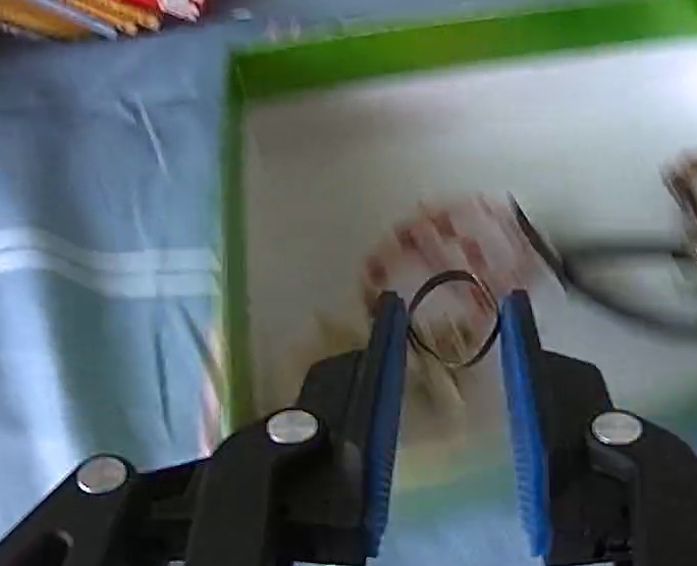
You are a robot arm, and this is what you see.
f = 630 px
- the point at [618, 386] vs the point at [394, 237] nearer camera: point at [618, 386]
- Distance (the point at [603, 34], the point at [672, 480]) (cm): 28.9
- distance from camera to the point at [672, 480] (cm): 6.6
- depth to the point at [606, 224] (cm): 28.6
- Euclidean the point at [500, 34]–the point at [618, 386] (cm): 17.8
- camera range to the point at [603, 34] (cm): 29.1
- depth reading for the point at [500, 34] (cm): 28.6
